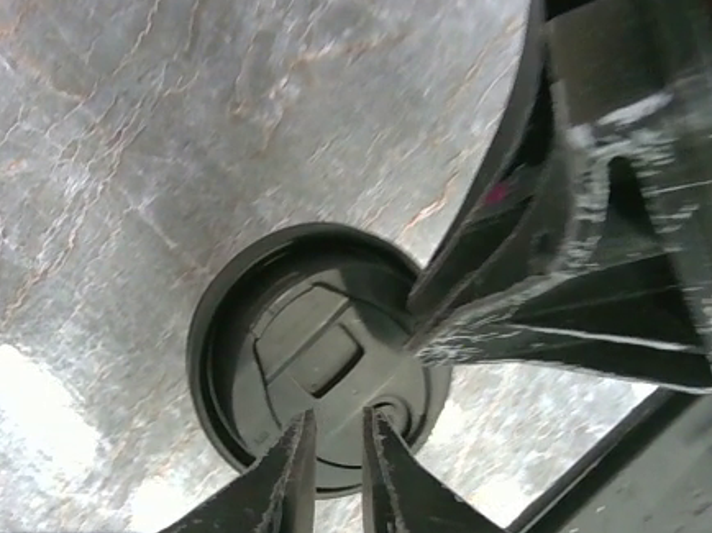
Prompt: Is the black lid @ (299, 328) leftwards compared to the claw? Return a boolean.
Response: True

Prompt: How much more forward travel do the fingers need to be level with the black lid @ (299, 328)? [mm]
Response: 38 mm

